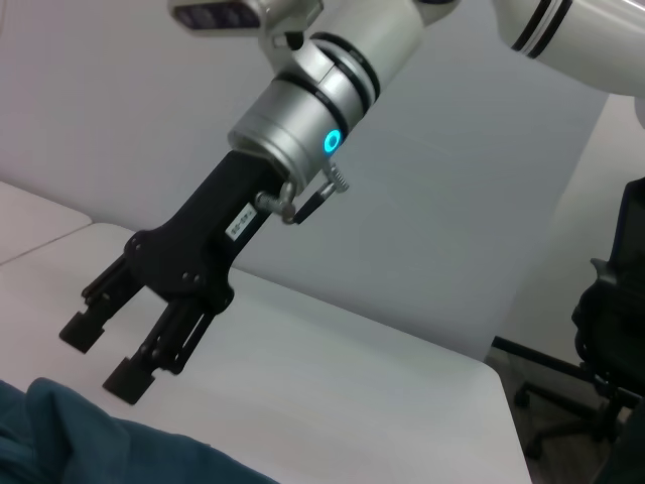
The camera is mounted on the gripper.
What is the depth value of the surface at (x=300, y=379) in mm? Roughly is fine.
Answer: Depth: 638 millimetres.
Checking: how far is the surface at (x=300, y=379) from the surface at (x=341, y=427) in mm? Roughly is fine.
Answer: approx 77 millimetres
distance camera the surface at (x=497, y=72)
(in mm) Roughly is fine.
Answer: Estimated at 752 millimetres.
